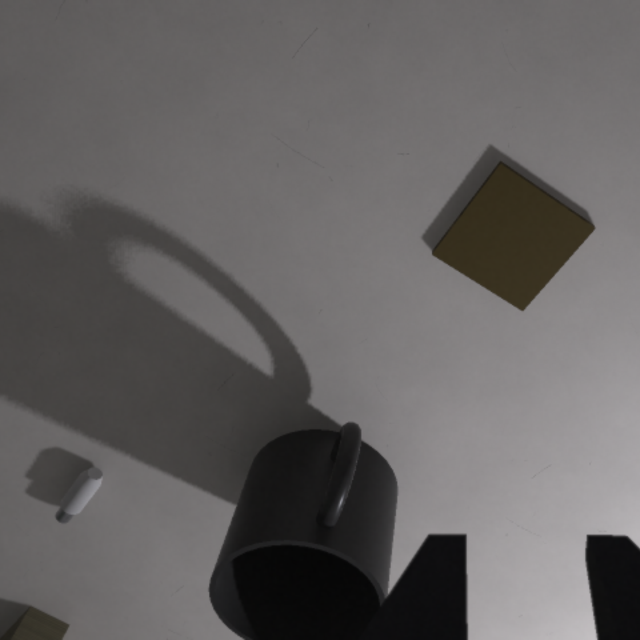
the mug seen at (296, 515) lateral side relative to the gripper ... left
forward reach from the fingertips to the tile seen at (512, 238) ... 22.4 centimetres
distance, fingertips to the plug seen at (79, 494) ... 37.3 centimetres
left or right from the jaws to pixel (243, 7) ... left
